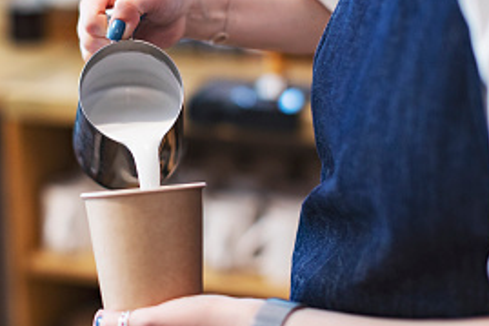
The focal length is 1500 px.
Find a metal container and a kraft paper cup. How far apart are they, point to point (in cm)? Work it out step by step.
Metal container: pixel (124, 75), depth ≈ 119.3 cm
Kraft paper cup: pixel (146, 246), depth ≈ 108.1 cm
Difference across the image ≈ 13.0 cm
Depth difference = 119.3 − 108.1 = 11.2 cm
Total distance = √(difference across the image² + depth difference²) = √(13.0² + 11.2²) = 17.2 cm
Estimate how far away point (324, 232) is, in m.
1.10
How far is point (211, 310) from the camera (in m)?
1.04
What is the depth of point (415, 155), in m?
0.98
